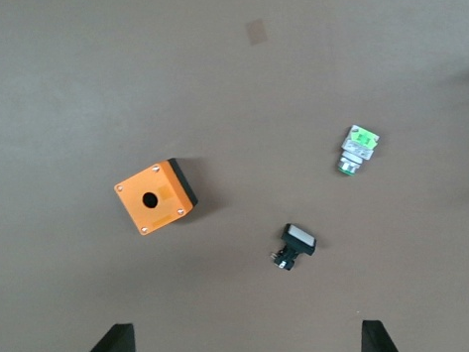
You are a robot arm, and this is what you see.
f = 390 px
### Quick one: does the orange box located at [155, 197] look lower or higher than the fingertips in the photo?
higher

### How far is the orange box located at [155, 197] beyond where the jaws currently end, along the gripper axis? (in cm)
35.3cm

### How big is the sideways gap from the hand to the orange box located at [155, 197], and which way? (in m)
0.151m left

